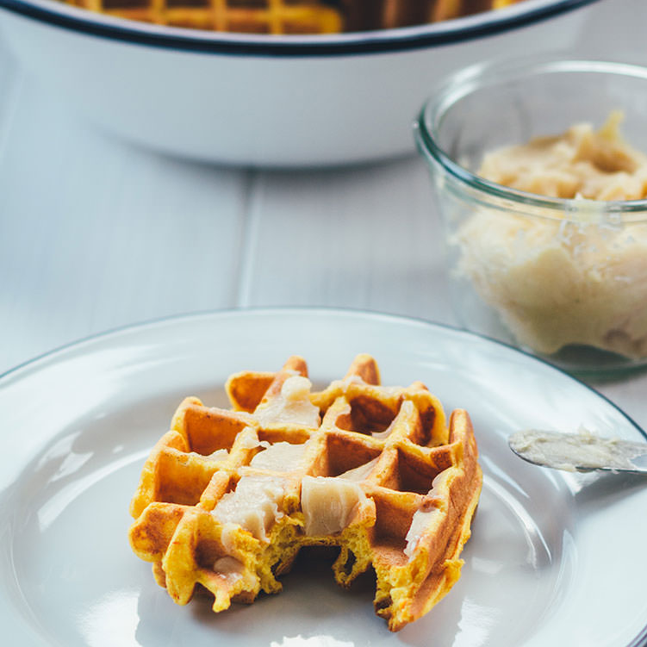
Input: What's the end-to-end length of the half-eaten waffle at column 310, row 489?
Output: 9.4 centimetres.
